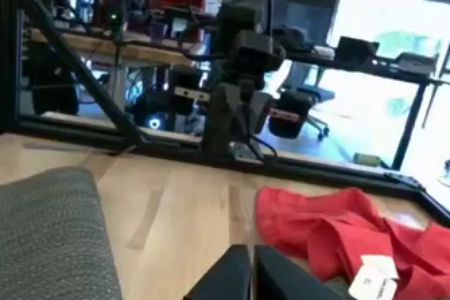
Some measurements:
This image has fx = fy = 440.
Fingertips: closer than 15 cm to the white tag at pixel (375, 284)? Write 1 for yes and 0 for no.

0

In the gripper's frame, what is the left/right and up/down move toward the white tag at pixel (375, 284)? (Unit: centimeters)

13.3 to the right, 16.4 down

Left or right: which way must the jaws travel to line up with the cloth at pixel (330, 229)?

right

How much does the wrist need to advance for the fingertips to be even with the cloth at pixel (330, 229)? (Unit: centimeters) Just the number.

33.1

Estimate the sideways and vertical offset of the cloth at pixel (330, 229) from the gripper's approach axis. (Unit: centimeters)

10.7 to the right, 14.3 down

